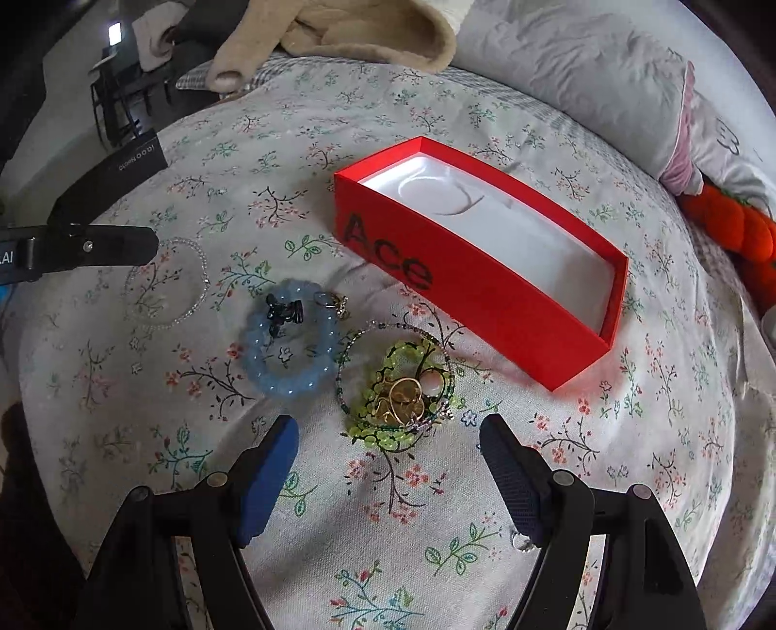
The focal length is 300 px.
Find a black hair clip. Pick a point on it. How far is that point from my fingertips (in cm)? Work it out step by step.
Where the fingertips would meet: pixel (392, 423), depth ≈ 12.9 cm
Black hair clip: pixel (281, 311), depth ≈ 16.4 cm
Forward = object depth - fingertip depth = 16.4 - 12.9 = 3.5 cm
Right of the fingertips ≈ -6.3 cm
Down from the fingertips ≈ -5.3 cm
Total distance = √(forward² + right² + down²) = √(3.5² + (-6.3)² + (-5.3)²) = 8.9 cm
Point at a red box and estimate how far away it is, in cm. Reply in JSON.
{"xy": [448, 270], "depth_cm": 15.2}
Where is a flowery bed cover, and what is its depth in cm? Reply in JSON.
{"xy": [373, 539], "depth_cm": 11.4}
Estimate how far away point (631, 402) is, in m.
0.163
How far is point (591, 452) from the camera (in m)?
0.148
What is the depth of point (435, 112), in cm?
34.0
